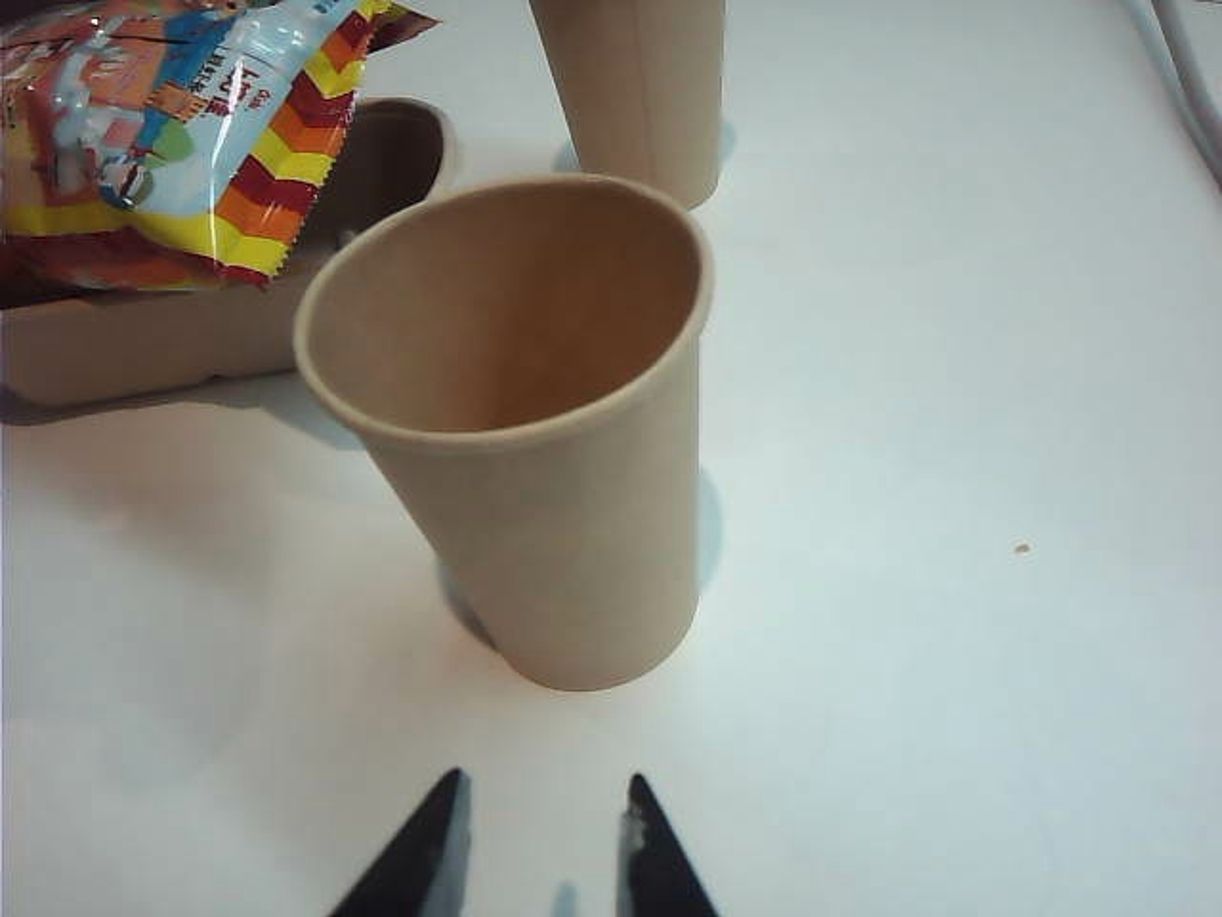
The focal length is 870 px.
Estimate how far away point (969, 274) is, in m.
0.28
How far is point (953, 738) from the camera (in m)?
0.18
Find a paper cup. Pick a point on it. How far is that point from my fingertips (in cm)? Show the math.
Where the fingertips would meet: at (540, 794), depth ≈ 9.6 cm
Paper cup: at (503, 335), depth ≈ 19.5 cm
Forward = object depth − fingertip depth = 19.5 − 9.6 = 9.9 cm
Right of the fingertips ≈ -1.8 cm
Down from the fingertips ≈ -6.4 cm
Total distance = √(forward² + right² + down²) = √(9.9² + (-1.8)² + (-6.4)²) = 11.9 cm
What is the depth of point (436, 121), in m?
0.30
